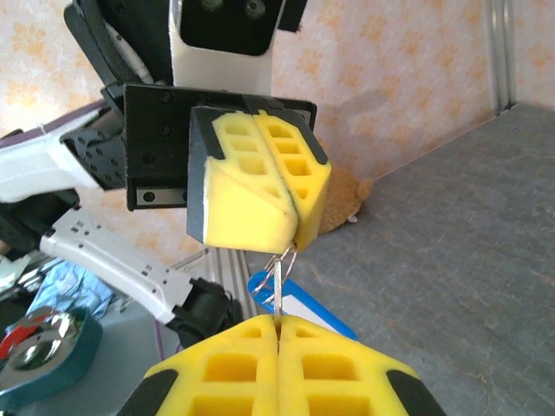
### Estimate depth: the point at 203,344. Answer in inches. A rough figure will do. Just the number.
3

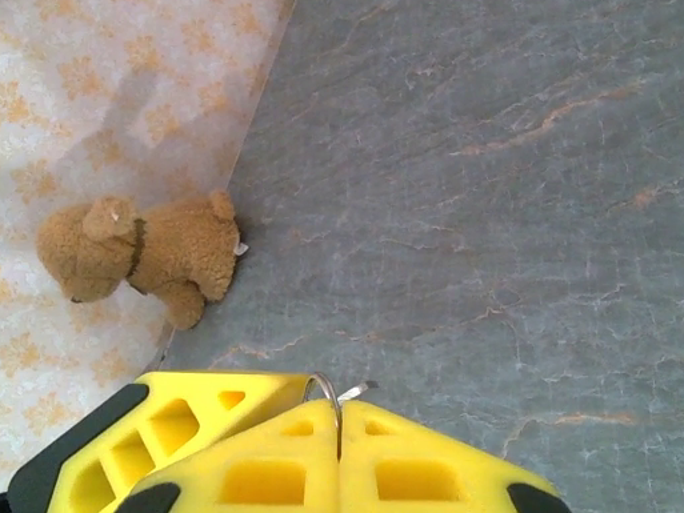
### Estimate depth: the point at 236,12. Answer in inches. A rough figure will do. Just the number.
31

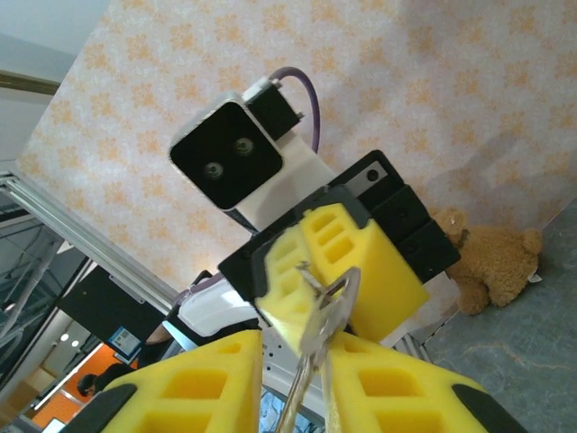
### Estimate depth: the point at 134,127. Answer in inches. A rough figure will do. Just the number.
29

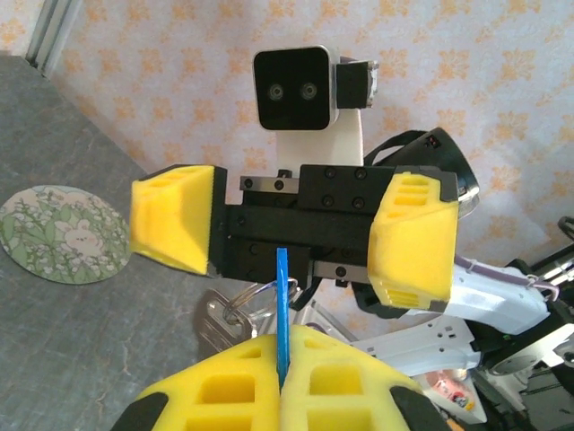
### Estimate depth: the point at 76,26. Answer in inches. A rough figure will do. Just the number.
28

